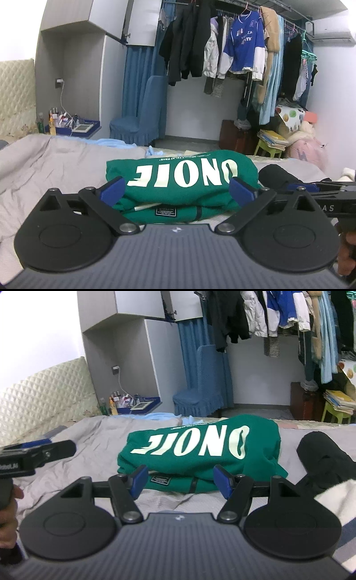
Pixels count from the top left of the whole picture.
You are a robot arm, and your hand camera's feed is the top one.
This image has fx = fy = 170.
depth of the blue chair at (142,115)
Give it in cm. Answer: Estimated at 151.8cm.
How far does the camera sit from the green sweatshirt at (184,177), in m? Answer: Roughly 0.446m.
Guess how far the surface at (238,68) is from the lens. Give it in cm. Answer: It's roughly 135.0cm from the lens.
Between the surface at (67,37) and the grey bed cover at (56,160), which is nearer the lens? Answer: The grey bed cover at (56,160) is nearer the lens.
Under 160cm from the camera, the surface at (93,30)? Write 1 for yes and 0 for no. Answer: 1
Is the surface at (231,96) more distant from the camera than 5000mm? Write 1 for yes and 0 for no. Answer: 0
